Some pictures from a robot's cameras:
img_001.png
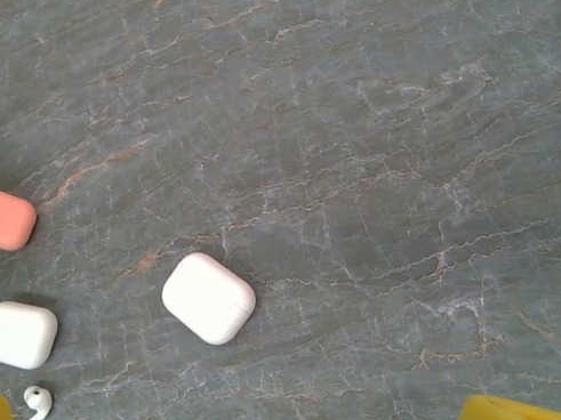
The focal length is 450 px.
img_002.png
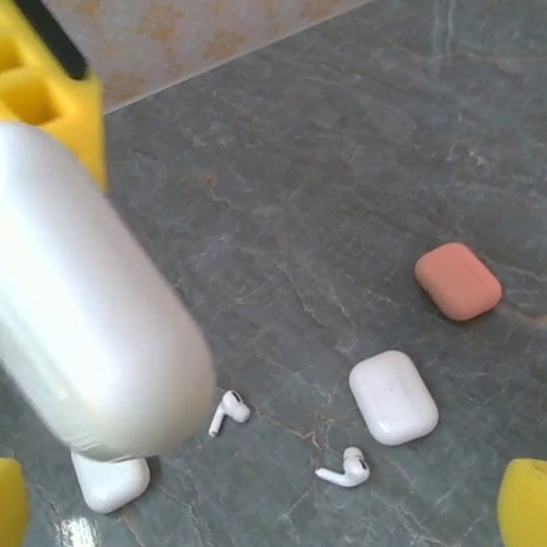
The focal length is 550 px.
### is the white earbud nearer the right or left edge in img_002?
Right.

